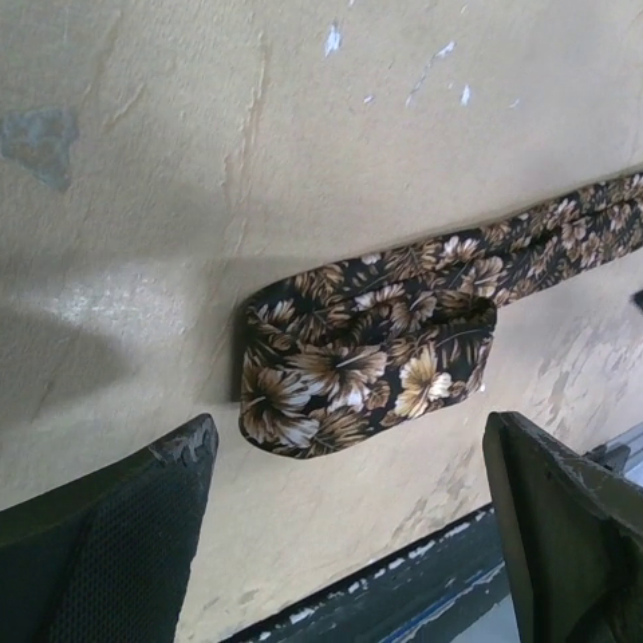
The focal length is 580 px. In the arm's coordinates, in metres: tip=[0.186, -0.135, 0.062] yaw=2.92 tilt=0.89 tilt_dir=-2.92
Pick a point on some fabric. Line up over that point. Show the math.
Fabric: at (369, 328)
Where the gripper would land: (299, 387)
Error right in the image: about 0.039 m
Error up in the image: about 0.000 m
Image right, in the arm's axes = (cos(yaw), sin(yaw)) = (cos(2.92), sin(2.92)) = (-0.976, 0.220)
Image up, in the arm's axes = (-sin(yaw), cos(yaw)) = (-0.220, -0.976)
Move = error right * image right + error up * image up = 0.039 * (-0.976, 0.220) + 0.000 * (-0.220, -0.976) = (-0.038, 0.009) m
Goal = tip + move = (0.186, -0.135) + (-0.038, 0.009) = (0.148, -0.126) m
Distance to move = sqrt((-0.038)^2 + 0.009^2) = 0.039 m
Lined up to begin with (within 0.02 m)? 0.039 >= 0.02, so no
